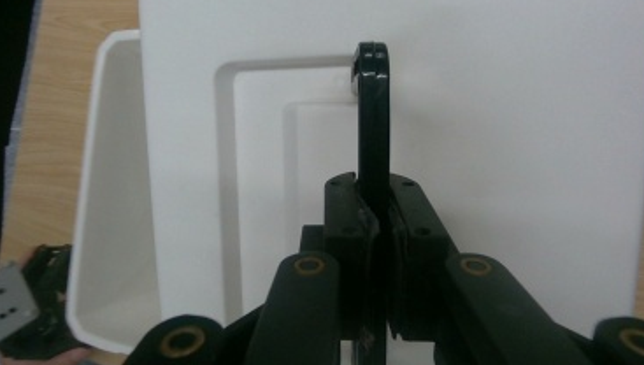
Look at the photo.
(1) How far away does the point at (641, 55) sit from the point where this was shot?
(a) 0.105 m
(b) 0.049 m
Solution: (a)
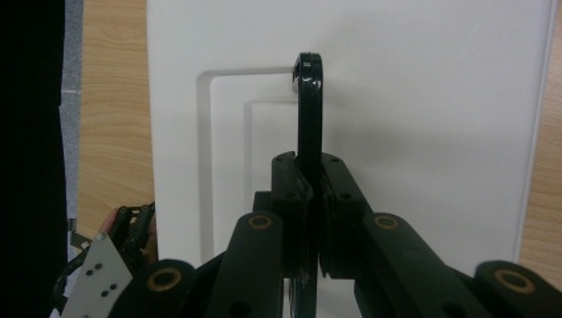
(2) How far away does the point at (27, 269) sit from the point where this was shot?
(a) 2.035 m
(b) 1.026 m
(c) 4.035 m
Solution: (b)
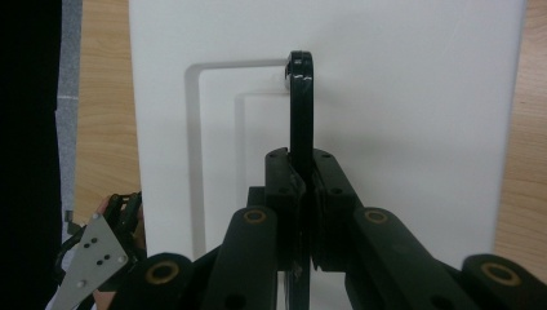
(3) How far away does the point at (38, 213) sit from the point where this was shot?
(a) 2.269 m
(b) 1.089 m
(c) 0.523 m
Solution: (b)
